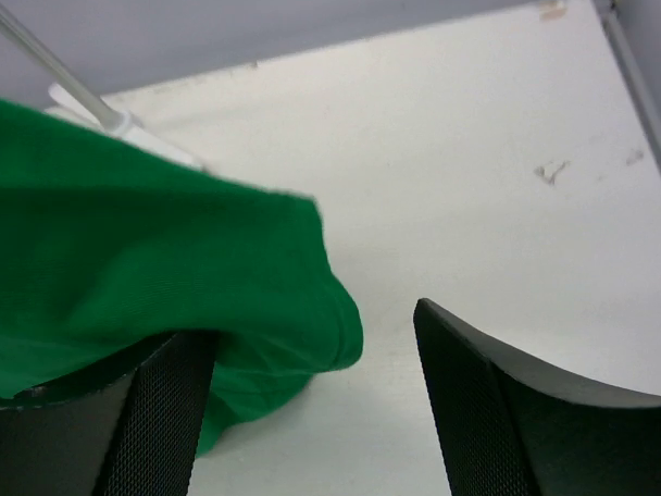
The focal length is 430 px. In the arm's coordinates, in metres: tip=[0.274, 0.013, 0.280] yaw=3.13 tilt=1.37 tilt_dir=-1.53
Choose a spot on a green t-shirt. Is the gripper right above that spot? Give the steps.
Green t-shirt: pixel (103, 246)
Spot straight below the gripper: (403, 402)
Error right in the image: about -0.039 m
Error up in the image: about -0.003 m
Image right, in the arm's axes = (cos(yaw), sin(yaw)) = (cos(3.13), sin(3.13)) = (-1.000, 0.012)
Image up, in the arm's axes = (-sin(yaw), cos(yaw)) = (-0.012, -1.000)
Move = error right * image right + error up * image up = -0.039 * (-1.000, 0.012) + (-0.003) * (-0.012, -1.000) = (0.039, 0.003) m
New position = tip + move = (0.274, 0.013) + (0.039, 0.003) = (0.313, 0.016) m
Length of the move = sqrt(0.039^2 + 0.003^2) = 0.039 m
Lined up (within 0.02 m)? 0.039 >= 0.02, so no
